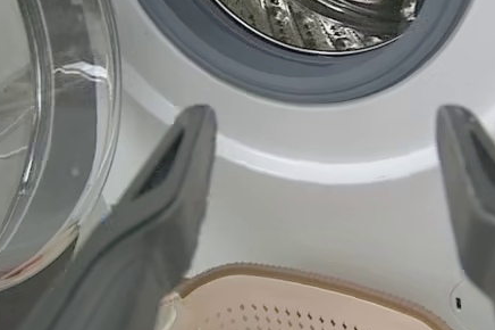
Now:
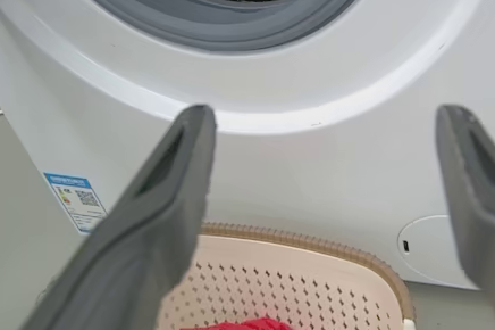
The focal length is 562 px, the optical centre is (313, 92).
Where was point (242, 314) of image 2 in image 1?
out of view
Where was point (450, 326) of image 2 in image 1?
out of view
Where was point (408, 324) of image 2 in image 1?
out of view
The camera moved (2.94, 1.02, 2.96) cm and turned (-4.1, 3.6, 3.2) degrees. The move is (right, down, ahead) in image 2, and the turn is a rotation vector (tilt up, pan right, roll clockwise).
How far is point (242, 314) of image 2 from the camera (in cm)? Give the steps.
Same point in image 1: out of view, so can't triangulate
Estimated depth ≈ 60.7 cm
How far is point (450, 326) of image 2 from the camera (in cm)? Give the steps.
Same point in image 1: out of view, so can't triangulate
Estimated depth ≈ 59.4 cm
